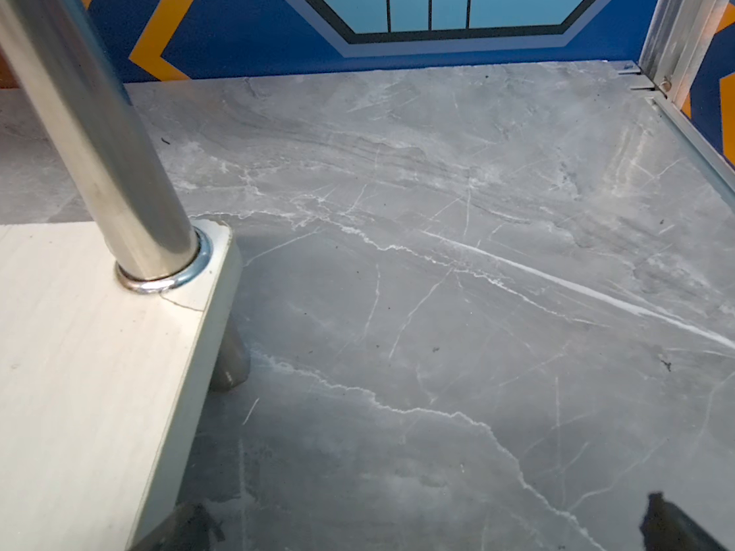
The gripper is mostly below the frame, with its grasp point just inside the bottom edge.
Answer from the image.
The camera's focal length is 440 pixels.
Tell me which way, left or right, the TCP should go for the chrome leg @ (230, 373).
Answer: left
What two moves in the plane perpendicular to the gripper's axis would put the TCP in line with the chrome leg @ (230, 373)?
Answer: 80 millimeters to the left, 32 millimeters down.
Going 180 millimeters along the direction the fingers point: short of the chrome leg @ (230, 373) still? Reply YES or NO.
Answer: NO.
